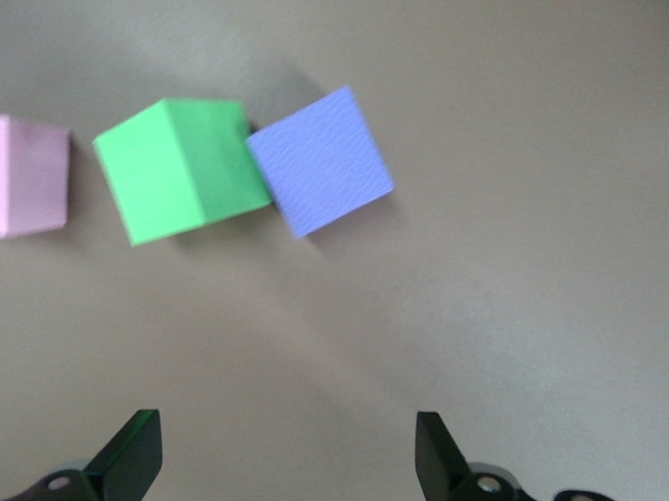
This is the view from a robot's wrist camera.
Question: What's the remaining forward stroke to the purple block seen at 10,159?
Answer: 3.0 in.

